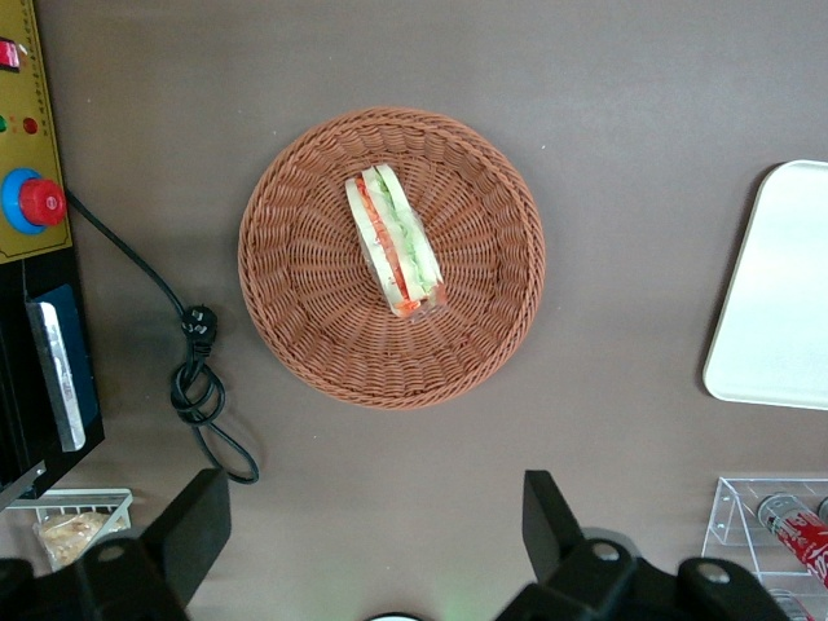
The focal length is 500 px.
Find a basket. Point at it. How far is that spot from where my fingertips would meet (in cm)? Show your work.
Where the fingertips would meet: at (380, 478), depth ≈ 16.3 cm
Basket: at (299, 324), depth ≈ 53.0 cm
Forward = object depth - fingertip depth = 53.0 - 16.3 = 36.7 cm
Right of the fingertips ≈ -11.2 cm
Down from the fingertips ≈ -4.5 cm
Straight-line distance = √(forward² + right² + down²) = √(36.7² + (-11.2)² + (-4.5)²) = 38.6 cm
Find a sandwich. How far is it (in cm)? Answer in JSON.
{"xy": [395, 243], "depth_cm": 43.0}
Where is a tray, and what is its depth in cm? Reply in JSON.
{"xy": [782, 296], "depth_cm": 54.1}
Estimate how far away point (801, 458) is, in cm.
60.8
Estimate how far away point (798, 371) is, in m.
0.569
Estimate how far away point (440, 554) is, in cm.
65.2
